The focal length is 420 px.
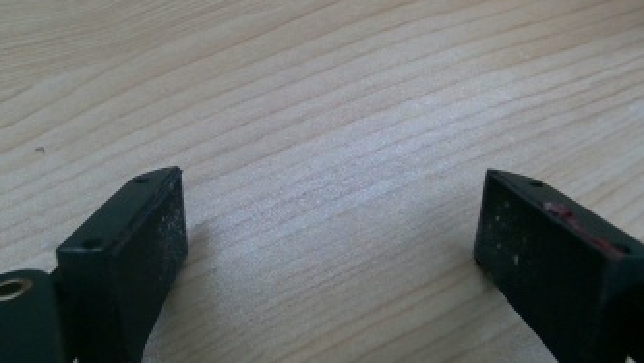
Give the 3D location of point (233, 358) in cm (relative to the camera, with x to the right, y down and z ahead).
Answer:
(-2.0, 4.0, 9.5)

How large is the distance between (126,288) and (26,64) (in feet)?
0.348

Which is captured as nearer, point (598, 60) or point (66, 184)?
point (66, 184)

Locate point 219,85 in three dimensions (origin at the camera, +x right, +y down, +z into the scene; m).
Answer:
(-0.032, -0.030, 0.129)

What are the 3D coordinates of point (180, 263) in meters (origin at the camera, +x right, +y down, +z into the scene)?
(-0.034, 0.020, 0.100)

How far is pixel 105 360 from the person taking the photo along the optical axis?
6.1cm

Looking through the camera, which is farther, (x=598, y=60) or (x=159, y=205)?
(x=598, y=60)

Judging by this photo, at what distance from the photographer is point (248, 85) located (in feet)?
0.426

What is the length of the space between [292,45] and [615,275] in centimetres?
10.9

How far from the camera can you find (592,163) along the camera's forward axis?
127 millimetres

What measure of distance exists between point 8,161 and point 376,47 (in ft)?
0.385

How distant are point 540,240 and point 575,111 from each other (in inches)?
3.06

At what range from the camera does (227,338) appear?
0.097 m

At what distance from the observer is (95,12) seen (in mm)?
140

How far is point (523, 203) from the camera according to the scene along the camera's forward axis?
0.081m

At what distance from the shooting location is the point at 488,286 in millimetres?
108

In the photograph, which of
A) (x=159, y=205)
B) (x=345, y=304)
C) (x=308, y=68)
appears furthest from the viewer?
(x=308, y=68)

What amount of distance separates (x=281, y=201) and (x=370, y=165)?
28mm

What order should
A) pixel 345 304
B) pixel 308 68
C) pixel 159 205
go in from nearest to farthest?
1. pixel 159 205
2. pixel 345 304
3. pixel 308 68

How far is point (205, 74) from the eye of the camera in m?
0.131

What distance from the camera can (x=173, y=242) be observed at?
0.085 m

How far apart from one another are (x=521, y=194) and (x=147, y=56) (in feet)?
0.378
